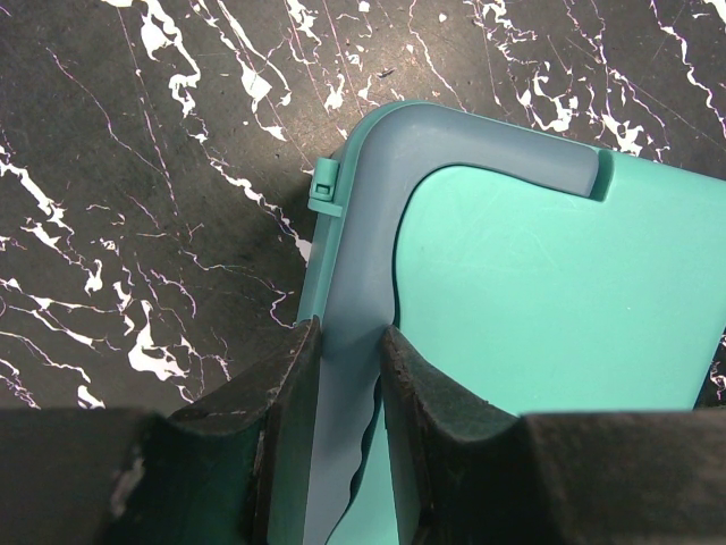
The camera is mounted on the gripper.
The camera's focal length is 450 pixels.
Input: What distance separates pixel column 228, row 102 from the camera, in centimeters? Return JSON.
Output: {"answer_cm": 26.7}
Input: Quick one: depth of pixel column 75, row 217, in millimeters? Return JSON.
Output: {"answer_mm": 270}
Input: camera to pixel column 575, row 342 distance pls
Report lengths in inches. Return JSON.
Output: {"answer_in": 6.2}
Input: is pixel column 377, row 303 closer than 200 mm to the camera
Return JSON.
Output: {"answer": true}
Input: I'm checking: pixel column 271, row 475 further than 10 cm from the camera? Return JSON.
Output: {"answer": false}
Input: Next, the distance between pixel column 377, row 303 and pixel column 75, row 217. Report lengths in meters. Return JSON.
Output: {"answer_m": 0.224}
